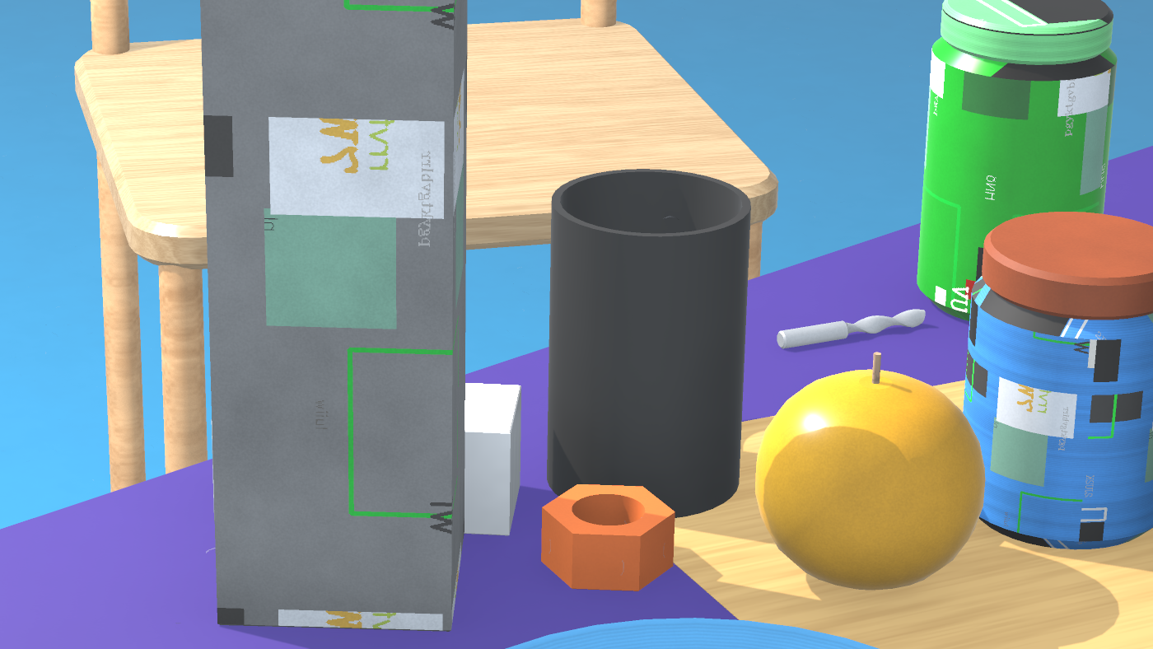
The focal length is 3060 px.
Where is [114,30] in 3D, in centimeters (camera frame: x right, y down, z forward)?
(-34.5, -21.9, 228.9)

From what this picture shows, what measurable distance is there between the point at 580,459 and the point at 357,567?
11.8 centimetres

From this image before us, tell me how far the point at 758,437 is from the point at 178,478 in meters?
0.213

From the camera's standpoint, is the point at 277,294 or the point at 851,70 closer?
the point at 277,294

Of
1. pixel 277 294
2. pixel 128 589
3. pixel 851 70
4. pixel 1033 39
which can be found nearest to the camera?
pixel 277 294

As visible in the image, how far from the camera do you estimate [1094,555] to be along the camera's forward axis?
1.042 m

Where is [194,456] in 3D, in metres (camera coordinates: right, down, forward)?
(-0.251, 0.087, 2.018)

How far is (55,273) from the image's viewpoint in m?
3.142

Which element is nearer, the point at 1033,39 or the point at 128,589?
the point at 128,589

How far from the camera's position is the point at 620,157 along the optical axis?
6.882 ft

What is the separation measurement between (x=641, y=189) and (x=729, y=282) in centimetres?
6.2

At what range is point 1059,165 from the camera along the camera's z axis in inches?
47.39

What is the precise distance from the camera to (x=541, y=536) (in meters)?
1.048

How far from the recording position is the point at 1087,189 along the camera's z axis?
1.216 m

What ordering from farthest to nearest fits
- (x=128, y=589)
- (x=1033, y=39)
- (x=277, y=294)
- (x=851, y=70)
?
(x=851, y=70) > (x=1033, y=39) > (x=128, y=589) > (x=277, y=294)

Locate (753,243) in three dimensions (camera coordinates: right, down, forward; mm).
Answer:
(120, -55, 2064)

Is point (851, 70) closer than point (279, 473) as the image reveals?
No

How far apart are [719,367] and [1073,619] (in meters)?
0.149

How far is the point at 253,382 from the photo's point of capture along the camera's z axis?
951 millimetres

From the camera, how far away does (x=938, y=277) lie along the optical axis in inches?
48.73

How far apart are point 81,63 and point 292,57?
140.1cm

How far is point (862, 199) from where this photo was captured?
339.7 centimetres

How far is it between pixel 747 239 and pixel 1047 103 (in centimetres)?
19.9
